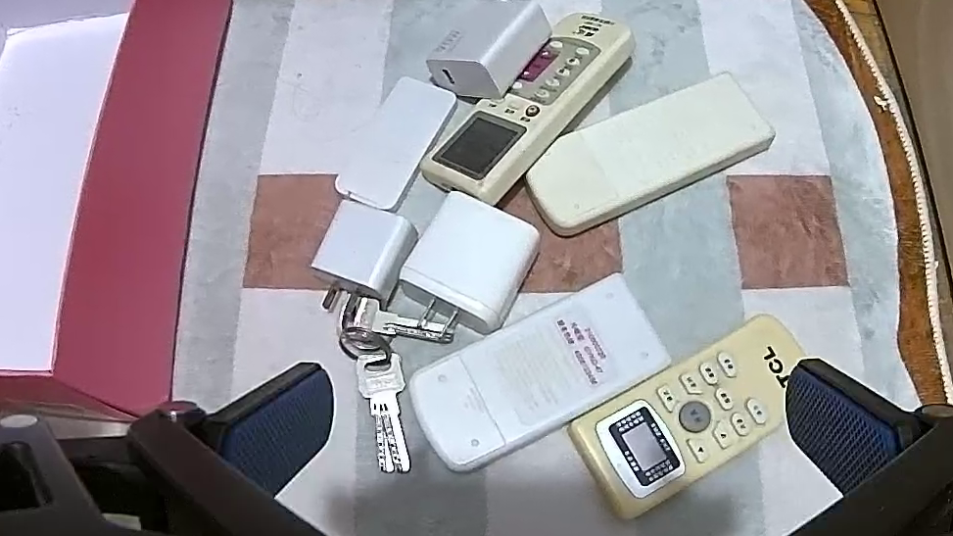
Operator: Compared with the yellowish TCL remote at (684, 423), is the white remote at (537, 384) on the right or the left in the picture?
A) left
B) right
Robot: A) left
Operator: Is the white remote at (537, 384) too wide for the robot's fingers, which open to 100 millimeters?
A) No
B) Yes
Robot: A) No
